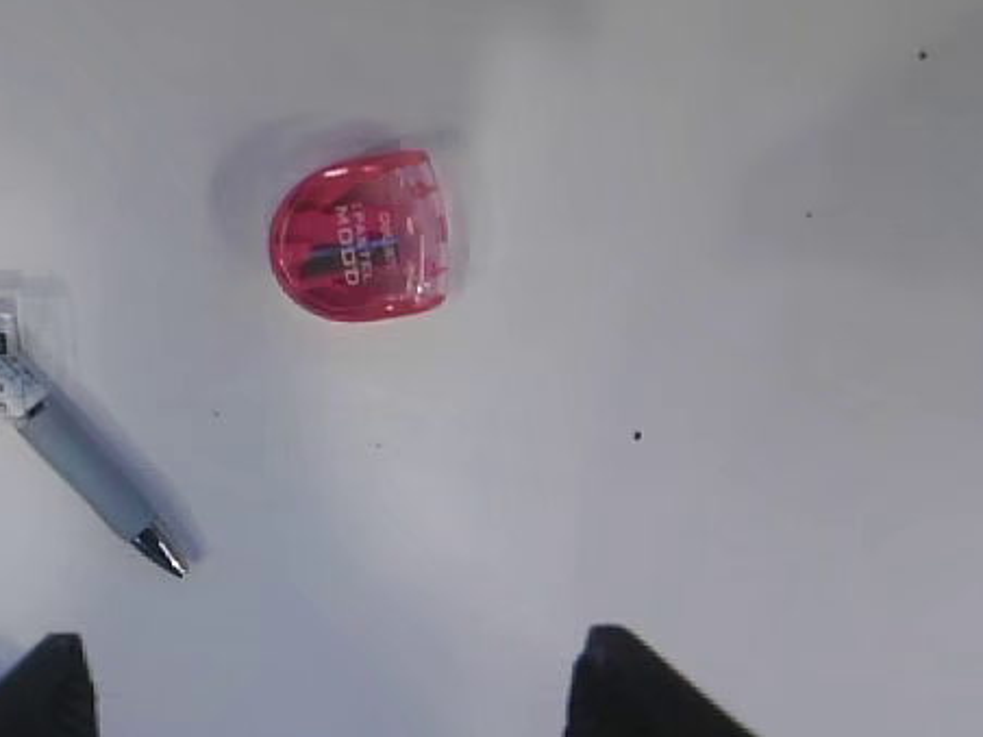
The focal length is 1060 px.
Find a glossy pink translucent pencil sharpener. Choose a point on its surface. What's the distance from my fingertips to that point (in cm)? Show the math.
Where the fingertips would meet: pixel (324, 660), depth ≈ 12.1 cm
Glossy pink translucent pencil sharpener: pixel (357, 244), depth ≈ 23.9 cm
Forward = object depth - fingertip depth = 23.9 - 12.1 = 11.8 cm
Right of the fingertips ≈ 0.6 cm
Down from the fingertips ≈ -6.9 cm
Straight-line distance = √(forward² + right² + down²) = √(11.8² + 0.6² + (-6.9)²) = 13.7 cm
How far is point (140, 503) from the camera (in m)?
0.267
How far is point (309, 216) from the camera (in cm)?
23.8
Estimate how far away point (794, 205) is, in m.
0.253
